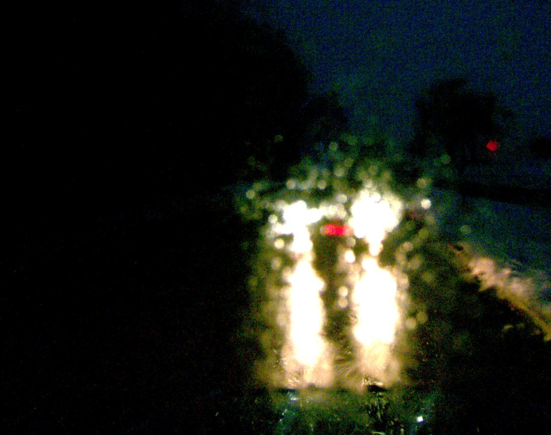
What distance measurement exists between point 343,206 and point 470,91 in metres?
39.7

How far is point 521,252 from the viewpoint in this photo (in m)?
6.70

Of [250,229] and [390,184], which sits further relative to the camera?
[390,184]

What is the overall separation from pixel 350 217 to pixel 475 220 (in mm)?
4004

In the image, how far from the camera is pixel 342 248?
783 centimetres

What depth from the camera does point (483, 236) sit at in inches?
318

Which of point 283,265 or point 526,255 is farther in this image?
point 283,265

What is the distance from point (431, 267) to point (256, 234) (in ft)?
16.8

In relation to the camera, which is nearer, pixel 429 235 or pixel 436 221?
pixel 429 235

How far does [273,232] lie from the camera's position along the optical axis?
11144 millimetres

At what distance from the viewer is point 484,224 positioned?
30.6 feet

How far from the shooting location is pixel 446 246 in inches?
310

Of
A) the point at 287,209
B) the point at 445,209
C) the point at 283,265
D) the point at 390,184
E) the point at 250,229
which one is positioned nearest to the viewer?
the point at 283,265

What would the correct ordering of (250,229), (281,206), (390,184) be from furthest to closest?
(390,184) → (281,206) → (250,229)

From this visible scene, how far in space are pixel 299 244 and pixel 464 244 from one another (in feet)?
9.94

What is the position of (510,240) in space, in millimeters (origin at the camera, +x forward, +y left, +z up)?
(7706, -4341, -417)

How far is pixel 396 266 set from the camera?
702 centimetres

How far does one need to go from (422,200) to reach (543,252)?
912 centimetres

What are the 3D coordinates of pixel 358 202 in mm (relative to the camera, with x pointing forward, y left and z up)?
(7842, -1557, 284)

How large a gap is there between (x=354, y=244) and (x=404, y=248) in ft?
4.08

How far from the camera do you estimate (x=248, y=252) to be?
29.2 ft

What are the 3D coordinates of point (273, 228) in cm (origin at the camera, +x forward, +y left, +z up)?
(1189, 2, -30)

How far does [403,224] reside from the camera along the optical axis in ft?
37.5
